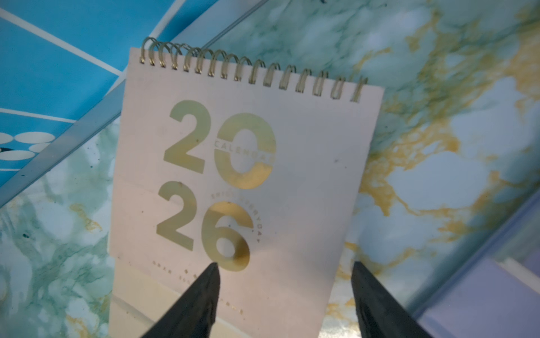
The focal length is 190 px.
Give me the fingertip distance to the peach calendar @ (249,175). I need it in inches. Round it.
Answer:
Estimated at 2 inches.
